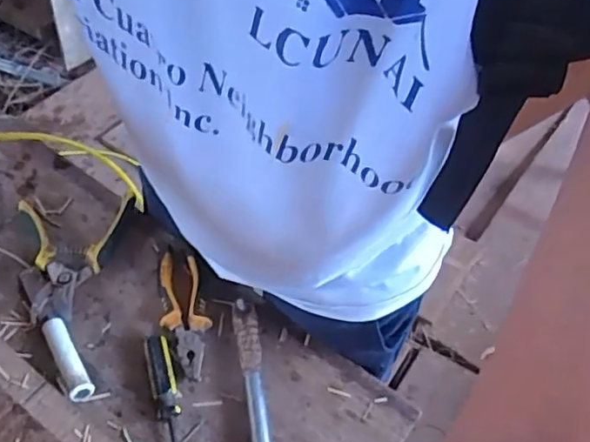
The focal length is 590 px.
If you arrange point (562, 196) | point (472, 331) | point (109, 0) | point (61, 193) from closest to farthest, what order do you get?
point (562, 196) → point (109, 0) → point (61, 193) → point (472, 331)

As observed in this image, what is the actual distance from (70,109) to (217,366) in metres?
1.55

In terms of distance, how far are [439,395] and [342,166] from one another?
125.3 centimetres

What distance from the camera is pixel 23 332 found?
25.23 inches

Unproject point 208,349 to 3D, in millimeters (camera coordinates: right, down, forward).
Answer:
(-92, 136, 631)

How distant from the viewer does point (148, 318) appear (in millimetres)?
655

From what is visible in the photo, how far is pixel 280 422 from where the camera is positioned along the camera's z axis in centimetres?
59.6

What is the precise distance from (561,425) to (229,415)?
426 mm

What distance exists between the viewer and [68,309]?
0.64 metres

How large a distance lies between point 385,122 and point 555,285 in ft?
0.30

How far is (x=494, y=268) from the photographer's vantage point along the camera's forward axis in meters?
1.47

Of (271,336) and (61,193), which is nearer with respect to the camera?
(271,336)

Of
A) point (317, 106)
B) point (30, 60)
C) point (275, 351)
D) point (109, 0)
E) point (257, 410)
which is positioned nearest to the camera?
point (317, 106)

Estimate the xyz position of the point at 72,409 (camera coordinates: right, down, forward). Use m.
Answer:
(-0.213, 0.180, 0.566)

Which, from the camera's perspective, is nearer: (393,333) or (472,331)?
(393,333)

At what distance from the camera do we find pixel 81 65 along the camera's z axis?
2.14m

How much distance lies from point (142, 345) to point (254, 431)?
0.16 m

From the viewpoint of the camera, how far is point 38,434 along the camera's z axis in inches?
19.51

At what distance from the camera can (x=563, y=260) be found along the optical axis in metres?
0.22

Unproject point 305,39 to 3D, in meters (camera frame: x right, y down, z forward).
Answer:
(0.004, -0.067, 0.218)

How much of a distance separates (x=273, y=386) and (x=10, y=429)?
9.85 inches

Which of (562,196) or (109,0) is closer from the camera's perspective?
(562,196)

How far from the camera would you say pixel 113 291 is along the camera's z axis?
2.209 feet
